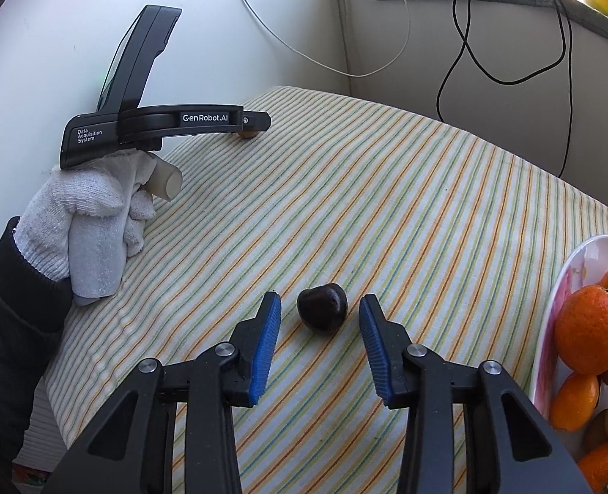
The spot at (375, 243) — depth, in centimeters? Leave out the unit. 13.4
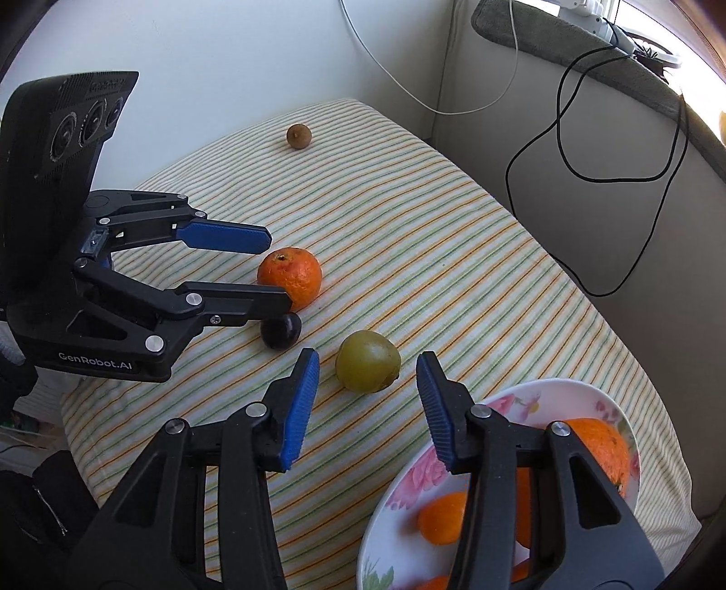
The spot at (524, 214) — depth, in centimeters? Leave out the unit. 38.0
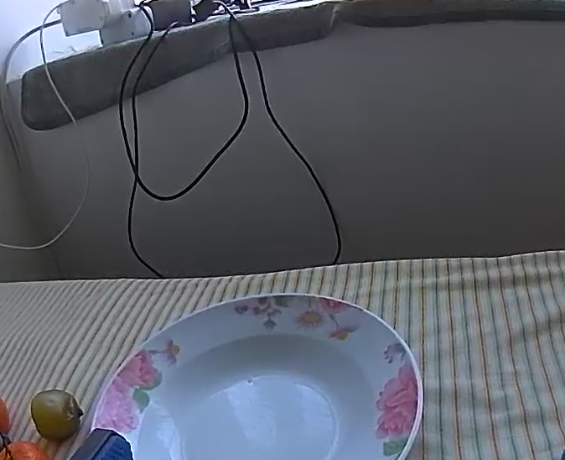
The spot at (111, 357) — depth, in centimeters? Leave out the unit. 36.3
